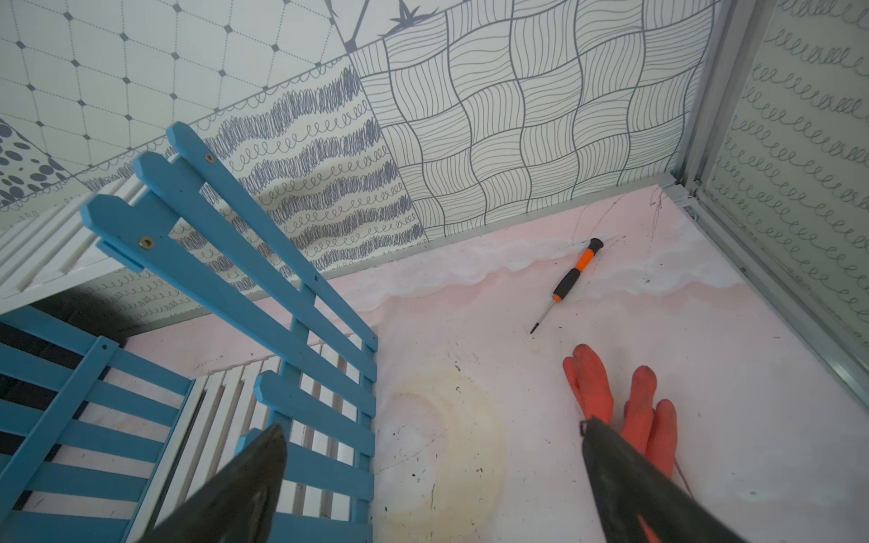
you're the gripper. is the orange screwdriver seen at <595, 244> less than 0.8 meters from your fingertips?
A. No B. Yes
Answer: B. Yes
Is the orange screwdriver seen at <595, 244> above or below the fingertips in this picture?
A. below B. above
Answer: B. above
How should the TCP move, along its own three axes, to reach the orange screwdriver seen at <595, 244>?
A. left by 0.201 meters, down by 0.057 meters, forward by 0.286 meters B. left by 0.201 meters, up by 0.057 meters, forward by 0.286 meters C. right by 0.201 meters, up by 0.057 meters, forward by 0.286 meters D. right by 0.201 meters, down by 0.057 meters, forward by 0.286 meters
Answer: D. right by 0.201 meters, down by 0.057 meters, forward by 0.286 meters
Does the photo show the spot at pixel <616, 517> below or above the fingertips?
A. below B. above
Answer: A. below
